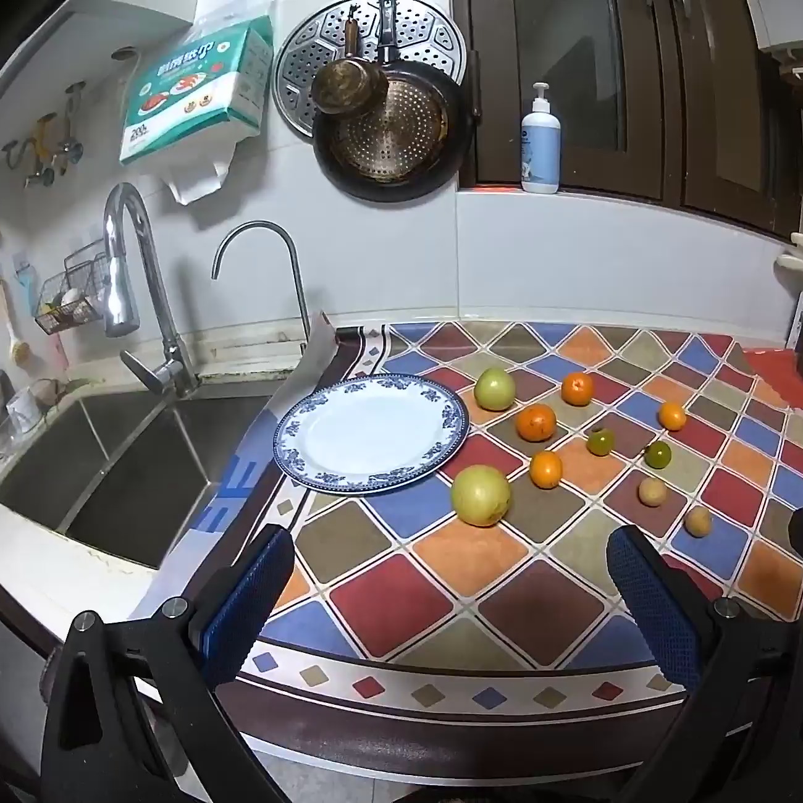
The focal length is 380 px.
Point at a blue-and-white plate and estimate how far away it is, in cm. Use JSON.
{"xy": [356, 436], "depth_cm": 41.2}
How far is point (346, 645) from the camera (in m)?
0.22
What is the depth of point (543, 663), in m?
0.20
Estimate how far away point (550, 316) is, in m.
0.59
